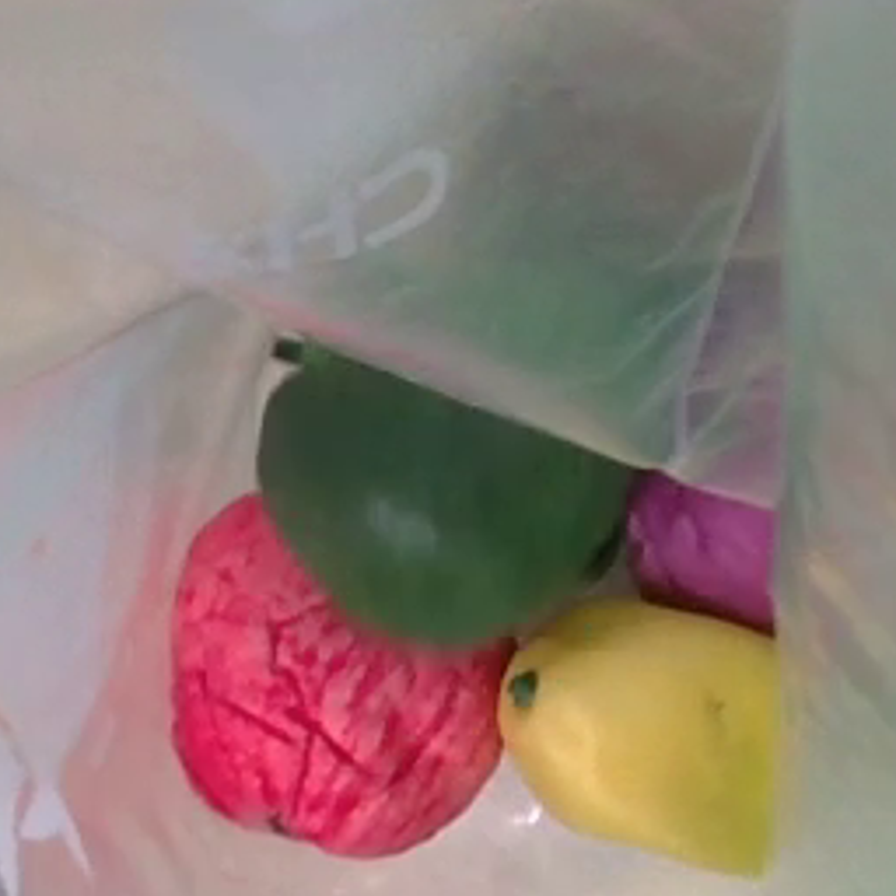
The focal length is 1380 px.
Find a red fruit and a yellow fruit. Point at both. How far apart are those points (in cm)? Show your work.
Red fruit: at (351, 740), depth: about 24.6 cm
Yellow fruit: at (638, 712), depth: about 23.5 cm
Offset across the image: about 5.0 cm
Depth offset = 24.6 - 23.5 = 1.1 cm
Total distance = sqrt(offset across the image^2 + depth offset^2) = sqrt(5.0^2 + 1.1^2) = 5.1 cm
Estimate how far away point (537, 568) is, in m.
0.238
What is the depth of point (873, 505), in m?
0.296
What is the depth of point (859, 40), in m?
0.304
